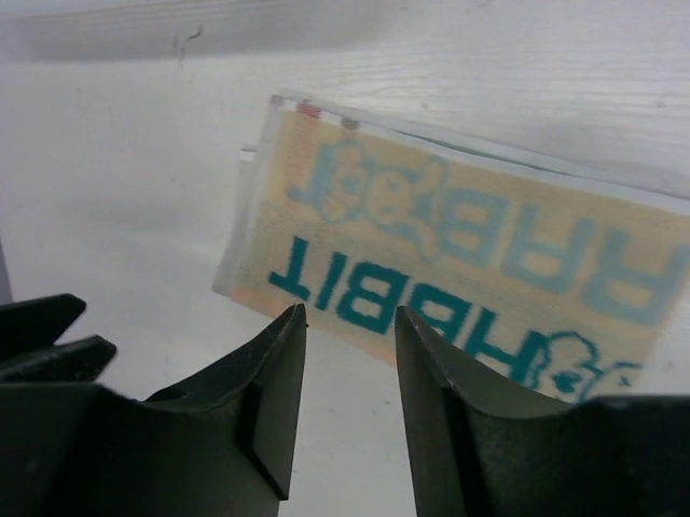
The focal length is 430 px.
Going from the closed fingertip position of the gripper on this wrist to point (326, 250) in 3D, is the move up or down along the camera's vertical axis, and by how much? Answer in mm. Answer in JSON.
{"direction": "up", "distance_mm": 27}

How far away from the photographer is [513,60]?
21.6 centimetres

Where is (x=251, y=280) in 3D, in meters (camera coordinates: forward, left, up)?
(0.307, 0.074, -0.011)

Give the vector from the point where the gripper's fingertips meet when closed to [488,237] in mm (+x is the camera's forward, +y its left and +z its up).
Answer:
(90, -78, 34)

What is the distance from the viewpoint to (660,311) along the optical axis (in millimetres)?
215

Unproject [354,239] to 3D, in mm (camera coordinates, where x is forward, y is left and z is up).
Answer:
(269, 0, 16)

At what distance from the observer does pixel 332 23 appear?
25.1 cm

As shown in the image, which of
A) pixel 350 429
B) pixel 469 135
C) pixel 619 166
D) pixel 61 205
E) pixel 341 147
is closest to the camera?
pixel 619 166

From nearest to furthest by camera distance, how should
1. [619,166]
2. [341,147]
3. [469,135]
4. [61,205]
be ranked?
[619,166]
[469,135]
[341,147]
[61,205]

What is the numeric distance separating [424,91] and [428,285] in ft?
0.37

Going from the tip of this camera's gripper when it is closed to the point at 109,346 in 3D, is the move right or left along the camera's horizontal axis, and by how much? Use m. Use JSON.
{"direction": "left", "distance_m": 0.106}

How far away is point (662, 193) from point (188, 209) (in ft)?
1.03

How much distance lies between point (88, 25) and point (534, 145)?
13.83 inches

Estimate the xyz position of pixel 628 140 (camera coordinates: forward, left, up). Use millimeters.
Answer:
(203, -133, 61)

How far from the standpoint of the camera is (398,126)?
9.86 inches

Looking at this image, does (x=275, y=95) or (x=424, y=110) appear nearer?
(x=424, y=110)

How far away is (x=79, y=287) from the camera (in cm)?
43.7

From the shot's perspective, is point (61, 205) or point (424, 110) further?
point (61, 205)

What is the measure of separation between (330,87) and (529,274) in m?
0.16

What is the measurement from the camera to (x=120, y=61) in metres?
0.33

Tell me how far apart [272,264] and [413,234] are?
0.336 ft

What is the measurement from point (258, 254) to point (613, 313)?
22.4 centimetres

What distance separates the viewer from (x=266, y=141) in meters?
0.29

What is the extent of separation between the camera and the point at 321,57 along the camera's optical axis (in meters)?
0.26

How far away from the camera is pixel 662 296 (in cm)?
21.3

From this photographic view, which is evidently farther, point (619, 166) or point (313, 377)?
point (313, 377)

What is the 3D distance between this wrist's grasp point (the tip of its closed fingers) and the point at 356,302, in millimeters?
118
